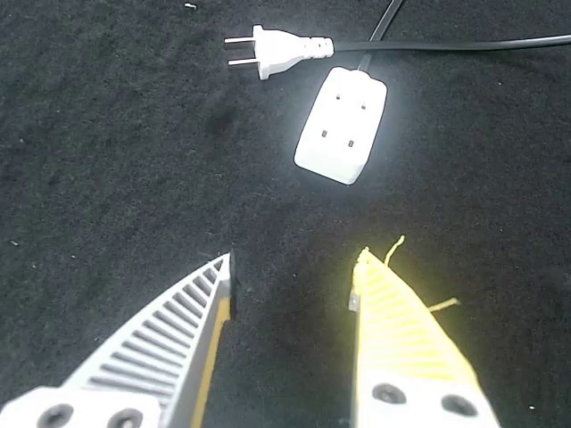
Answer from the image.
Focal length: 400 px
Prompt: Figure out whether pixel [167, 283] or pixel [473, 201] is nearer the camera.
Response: pixel [167, 283]

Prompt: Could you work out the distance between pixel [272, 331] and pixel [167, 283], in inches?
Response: 1.8

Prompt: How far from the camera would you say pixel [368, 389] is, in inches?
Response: 3.0

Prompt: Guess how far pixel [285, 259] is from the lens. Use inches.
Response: 6.8

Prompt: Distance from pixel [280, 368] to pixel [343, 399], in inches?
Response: 1.0

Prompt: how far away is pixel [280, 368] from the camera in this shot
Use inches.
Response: 6.2

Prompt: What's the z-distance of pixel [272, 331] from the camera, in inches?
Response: 6.4

